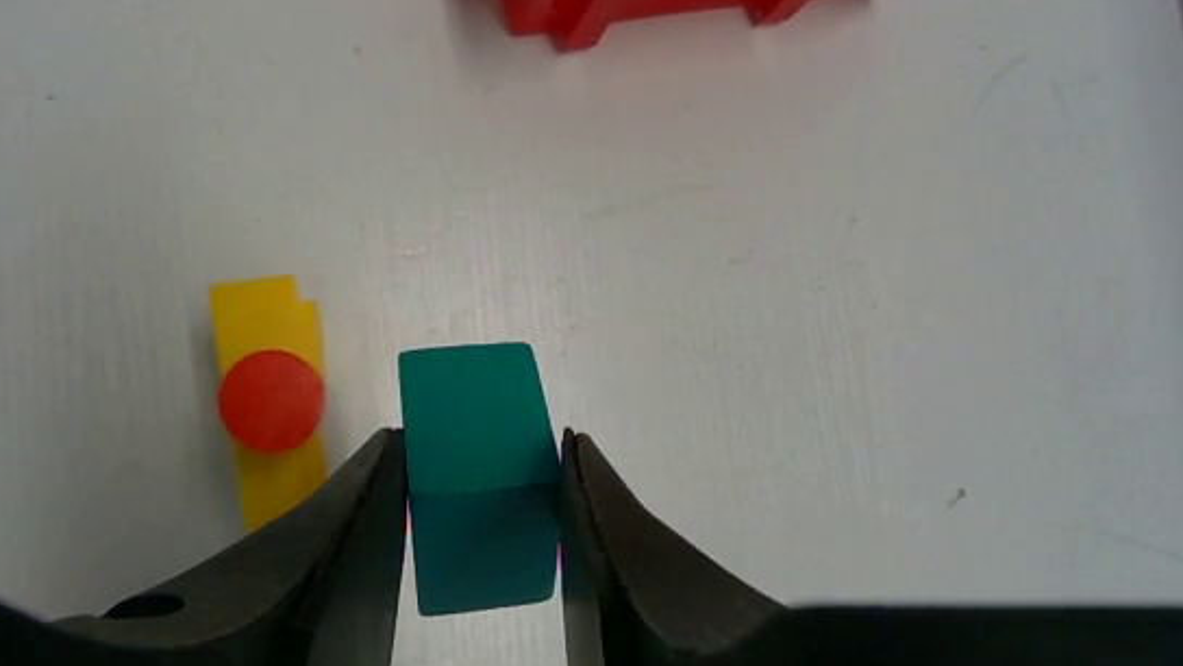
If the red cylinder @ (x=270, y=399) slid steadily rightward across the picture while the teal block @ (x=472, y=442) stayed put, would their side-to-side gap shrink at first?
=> Yes
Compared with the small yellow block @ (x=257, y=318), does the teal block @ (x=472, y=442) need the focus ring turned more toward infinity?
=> No
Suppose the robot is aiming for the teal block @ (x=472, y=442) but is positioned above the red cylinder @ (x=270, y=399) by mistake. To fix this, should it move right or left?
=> Right
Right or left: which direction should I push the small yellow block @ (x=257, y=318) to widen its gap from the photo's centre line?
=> Left
